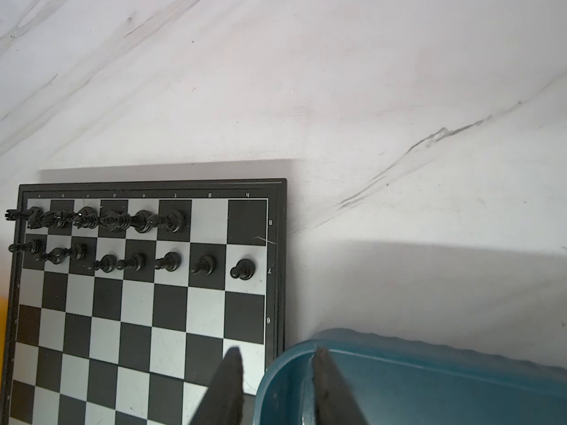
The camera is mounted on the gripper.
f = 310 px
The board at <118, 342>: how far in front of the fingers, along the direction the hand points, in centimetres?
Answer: 13.2 cm
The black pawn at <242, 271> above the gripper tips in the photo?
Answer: yes
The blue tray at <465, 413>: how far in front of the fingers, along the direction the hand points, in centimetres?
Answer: 5.6 cm
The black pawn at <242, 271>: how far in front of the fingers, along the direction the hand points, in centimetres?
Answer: 11.7 cm
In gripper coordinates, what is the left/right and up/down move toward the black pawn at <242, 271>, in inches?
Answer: 0.9 in to the left, 2.6 in down
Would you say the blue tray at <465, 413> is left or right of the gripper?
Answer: right
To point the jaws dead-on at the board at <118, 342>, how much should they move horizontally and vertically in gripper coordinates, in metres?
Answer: 0.142 m to the left, 0.156 m down
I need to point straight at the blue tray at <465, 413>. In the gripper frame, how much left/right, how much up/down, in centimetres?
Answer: 13.0 cm to the right, 13.0 cm down
